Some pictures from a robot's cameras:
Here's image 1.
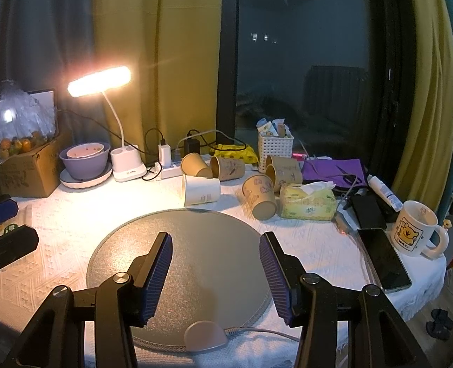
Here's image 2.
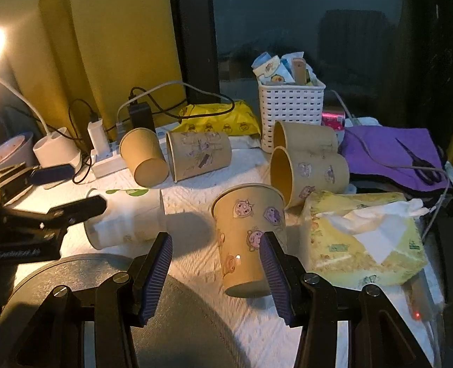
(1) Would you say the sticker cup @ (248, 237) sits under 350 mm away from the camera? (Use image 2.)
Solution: Yes
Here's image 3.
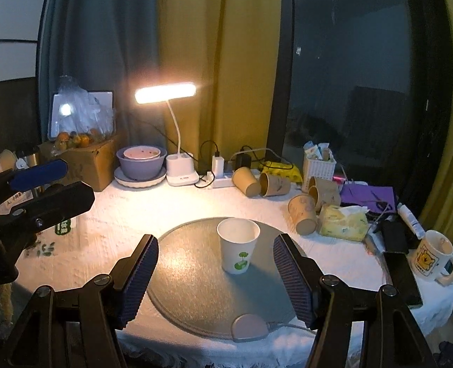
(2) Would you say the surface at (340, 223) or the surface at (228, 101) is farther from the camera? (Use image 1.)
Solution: The surface at (228, 101)
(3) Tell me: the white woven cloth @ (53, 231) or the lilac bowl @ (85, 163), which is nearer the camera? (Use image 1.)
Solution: The white woven cloth
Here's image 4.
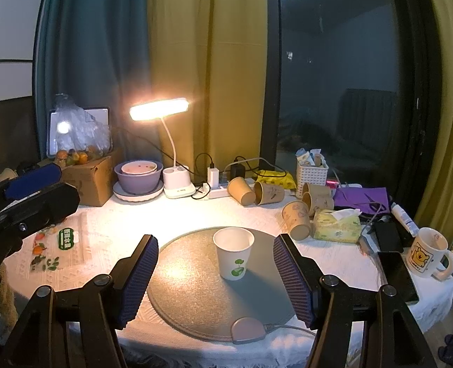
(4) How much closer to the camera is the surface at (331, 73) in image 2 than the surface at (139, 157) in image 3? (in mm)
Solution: 188 mm
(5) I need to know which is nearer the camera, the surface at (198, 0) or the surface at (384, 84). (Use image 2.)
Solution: The surface at (198, 0)
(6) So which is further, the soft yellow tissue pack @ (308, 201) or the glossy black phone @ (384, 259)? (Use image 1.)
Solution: The soft yellow tissue pack
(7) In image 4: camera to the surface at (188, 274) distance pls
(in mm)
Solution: 389 mm
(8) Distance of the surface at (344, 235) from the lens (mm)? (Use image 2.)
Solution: 152 mm
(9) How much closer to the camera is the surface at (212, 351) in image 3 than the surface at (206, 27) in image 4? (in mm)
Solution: 330 mm
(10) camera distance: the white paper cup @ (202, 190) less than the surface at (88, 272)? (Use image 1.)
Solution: No
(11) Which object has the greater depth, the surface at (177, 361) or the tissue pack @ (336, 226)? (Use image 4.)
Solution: The tissue pack @ (336, 226)
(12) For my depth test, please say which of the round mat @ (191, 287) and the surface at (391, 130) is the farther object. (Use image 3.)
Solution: The surface at (391, 130)
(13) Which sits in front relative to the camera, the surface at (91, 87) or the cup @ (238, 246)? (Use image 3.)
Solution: The cup @ (238, 246)
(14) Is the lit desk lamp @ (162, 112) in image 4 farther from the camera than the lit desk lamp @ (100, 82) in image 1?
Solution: Yes
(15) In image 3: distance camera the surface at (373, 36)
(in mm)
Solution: 623 mm
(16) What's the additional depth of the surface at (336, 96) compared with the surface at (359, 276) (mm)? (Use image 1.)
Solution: 542 mm
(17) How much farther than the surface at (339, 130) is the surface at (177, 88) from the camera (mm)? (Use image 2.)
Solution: 68 mm
